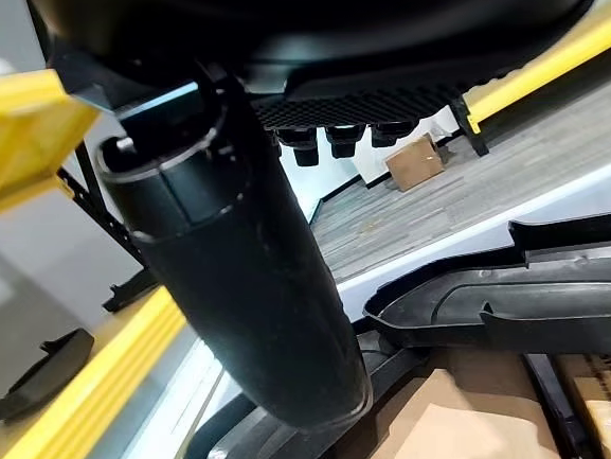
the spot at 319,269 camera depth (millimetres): 83
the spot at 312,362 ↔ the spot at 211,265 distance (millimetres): 42
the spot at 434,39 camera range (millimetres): 51
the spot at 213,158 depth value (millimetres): 58
